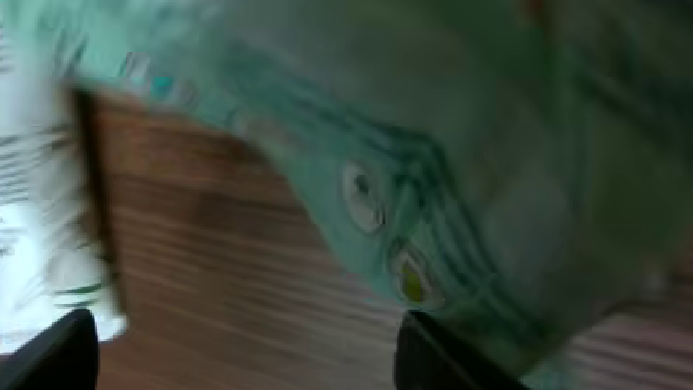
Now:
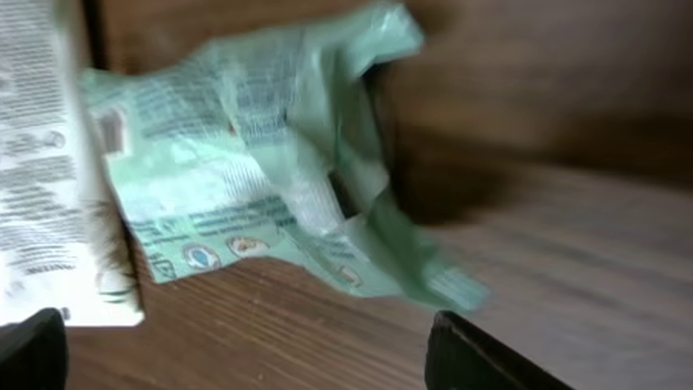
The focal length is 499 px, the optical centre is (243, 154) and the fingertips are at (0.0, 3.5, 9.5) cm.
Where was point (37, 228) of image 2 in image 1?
out of view
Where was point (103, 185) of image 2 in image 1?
[63, 85]
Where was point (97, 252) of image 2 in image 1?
[53, 219]
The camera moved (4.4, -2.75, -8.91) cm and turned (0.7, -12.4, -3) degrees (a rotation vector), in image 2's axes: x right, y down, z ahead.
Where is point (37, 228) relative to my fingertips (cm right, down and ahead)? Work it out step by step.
Match in image 1: out of view, so can't triangulate
Depth ≈ 20.6 cm
Right of the camera = (x - centre x) * depth / focal length = (37 - 243) * 20.6 / 499 = -8.5 cm
Down from the camera = (y - centre y) * depth / focal length = (228 - 154) * 20.6 / 499 = 3.1 cm
Offset = (right, down, depth) - fingertips = (-8.5, 3.1, 20.6) - (0.0, 3.5, 9.5) = (-8.5, -0.4, 11.1) cm
Between the fingers? no
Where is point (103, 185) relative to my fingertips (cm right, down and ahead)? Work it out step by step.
Match in image 1: (63, 85)
Lens distortion: small
Without the rotation = (63, 85) rotated by (-0.7, 12.4, 3) degrees = (181, 88)
Disparity in y = 88 - 185 = -97 px
Pixels from centre = 88 - 154 = -66 px
Depth = (focal length * move down - pixels from centre * move ahead) / disparity = (499 * (-2.75) - (-66) * (-8.91)) / (-97) = (-1372.25 - 588.06) / (-97) = -1960.31 / (-97) = 20.2 cm
Right of the camera = (x - centre x) * depth / focal length = (103 - 243) * 20.2 / 499 = -5.7 cm
Down from the camera = (y - centre y) * depth / focal length = (185 - 154) * 20.2 / 499 = 1.3 cm
Offset = (right, down, depth) - fingertips = (-5.7, 1.3, 20.2) - (0.0, 3.5, 9.5) = (-5.7, -2.2, 10.7) cm
Between the fingers? no
